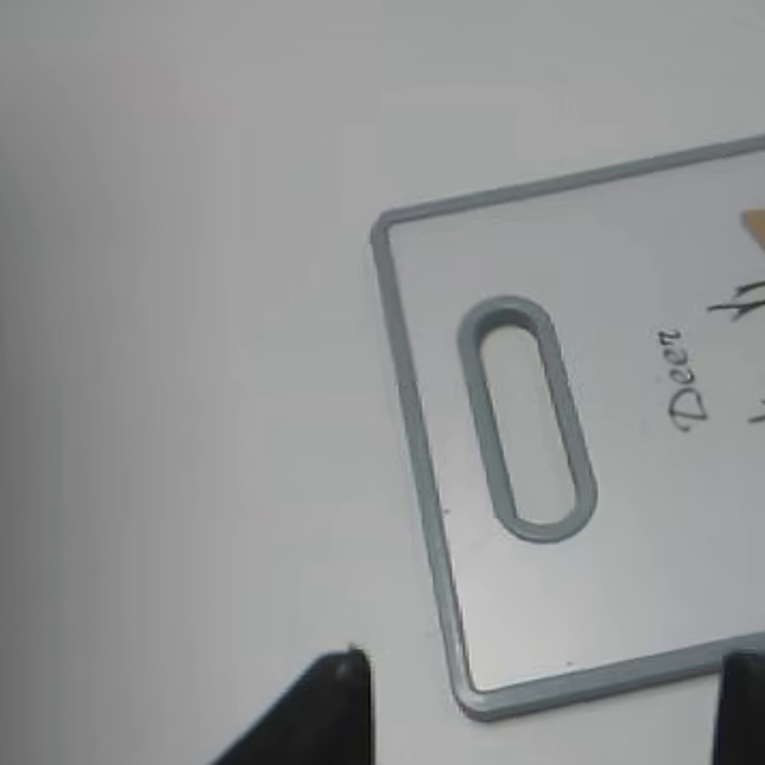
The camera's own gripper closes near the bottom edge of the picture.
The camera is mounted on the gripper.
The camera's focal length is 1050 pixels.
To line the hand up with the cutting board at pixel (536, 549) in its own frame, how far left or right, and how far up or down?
right: 0.3 cm; down: 9.7 cm
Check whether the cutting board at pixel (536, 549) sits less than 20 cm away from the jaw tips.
no
